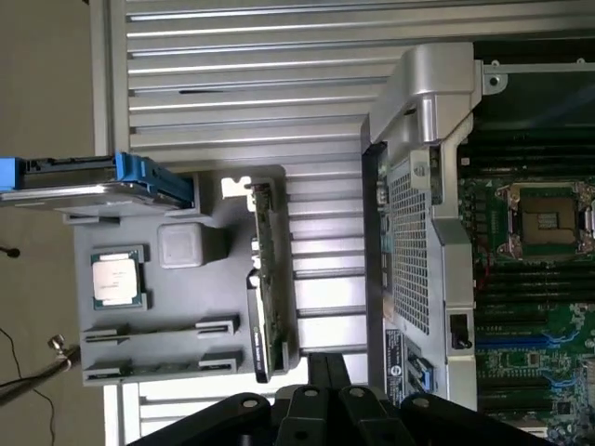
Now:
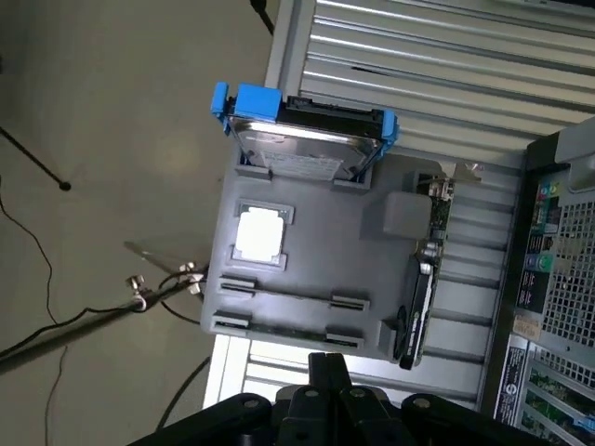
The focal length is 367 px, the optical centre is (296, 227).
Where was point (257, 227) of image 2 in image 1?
[112, 273]
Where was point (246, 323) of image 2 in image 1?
[119, 370]
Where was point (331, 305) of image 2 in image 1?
[199, 332]
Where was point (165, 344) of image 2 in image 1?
hidden
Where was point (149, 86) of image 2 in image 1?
[72, 135]
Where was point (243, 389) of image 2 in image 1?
[141, 432]
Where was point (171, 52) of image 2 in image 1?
[86, 96]
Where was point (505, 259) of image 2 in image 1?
[364, 245]
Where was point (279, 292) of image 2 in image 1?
[149, 331]
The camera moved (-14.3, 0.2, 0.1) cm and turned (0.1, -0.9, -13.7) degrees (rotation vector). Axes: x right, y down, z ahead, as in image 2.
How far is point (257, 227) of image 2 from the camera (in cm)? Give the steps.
Same point in image 1: (112, 273)
Lens distortion: small
Corrected for the turn = (112, 273) rotated by (-0.1, 0.9, 13.7) degrees = (113, 229)
Shift in x = 113 − 257 = -144 px
Pixels from centre = 113 − 296 = -183 px
Depth = (focal length × move right − pixels from centre × move ahead) ÷ shift = (367 × (-14.3) − (-183) × 0.1) ÷ (-144) = (-5248.1 − (-18.3)) ÷ (-144) = -5229.8 ÷ (-144) = 36.3 cm
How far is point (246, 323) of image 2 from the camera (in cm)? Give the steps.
Same point in image 1: (119, 370)
Lens distortion: small
Corrected for the turn = (119, 370) rotated by (-0.1, 0.9, 13.7) degrees = (97, 325)
Shift in x = 97 − 246 = -149 px
Pixels from centre = 97 − 296 = -199 px
Depth = (focal length × move right − pixels from centre × move ahead) ÷ shift = (367 × (-14.3) − (-199) × 0.1) ÷ (-149) = (-5248.1 − (-19.9)) ÷ (-149) = -5228.2 ÷ (-149) = 35.1 cm
